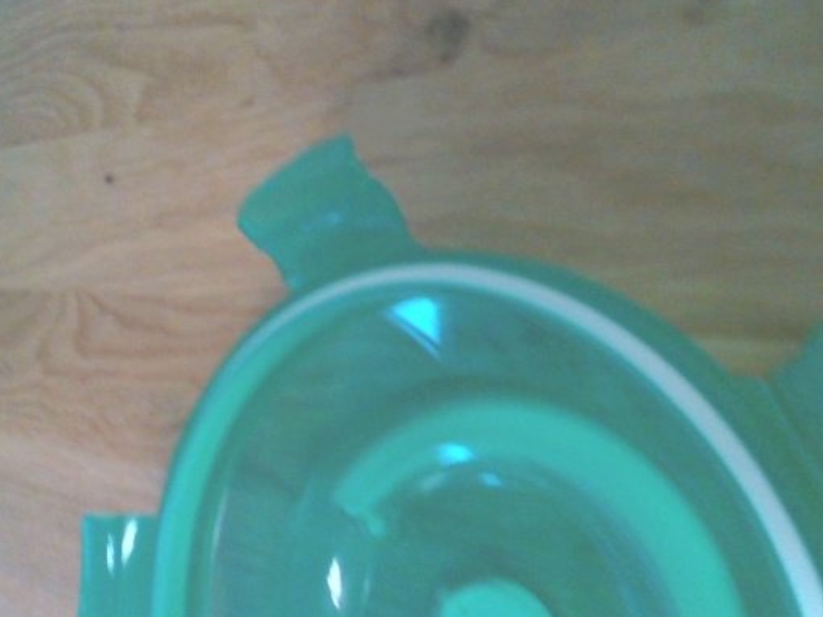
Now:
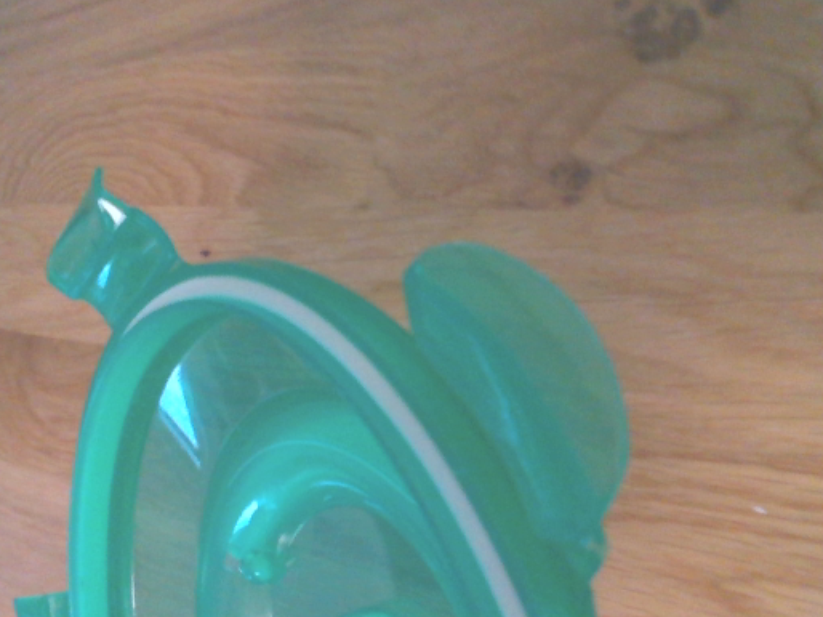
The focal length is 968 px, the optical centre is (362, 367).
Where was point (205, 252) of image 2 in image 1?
[108, 178]
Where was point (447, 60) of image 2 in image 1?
out of view
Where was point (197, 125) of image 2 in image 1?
[99, 44]
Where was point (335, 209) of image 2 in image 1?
[225, 109]
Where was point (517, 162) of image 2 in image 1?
[392, 24]
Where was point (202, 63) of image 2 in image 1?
out of view
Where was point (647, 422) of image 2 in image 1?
hidden
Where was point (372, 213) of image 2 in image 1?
[259, 108]
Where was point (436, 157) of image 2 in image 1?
[314, 34]
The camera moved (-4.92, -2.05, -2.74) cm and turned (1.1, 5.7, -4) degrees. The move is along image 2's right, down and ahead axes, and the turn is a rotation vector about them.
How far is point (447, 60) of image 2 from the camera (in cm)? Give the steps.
Same point in image 1: out of view, so can't triangulate
Depth ≈ 26.2 cm
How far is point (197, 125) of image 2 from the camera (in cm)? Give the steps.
Same point in image 1: (99, 44)
Lens distortion: small
Corrected for the turn = (99, 44) rotated by (-1.1, -5.7, 4) degrees = (18, 33)
Shift in x = 18 − 197 = -179 px
Pixels from centre = 18 − 362 = -344 px
Depth = (focal length × move right − pixels from centre × move ahead) ÷ shift = (968 × (-4.92) − (-344) × (-2.74)) ÷ (-179) = (-4762.56 − 942.56) ÷ (-179) = -5705.12 ÷ (-179) = 31.9 cm
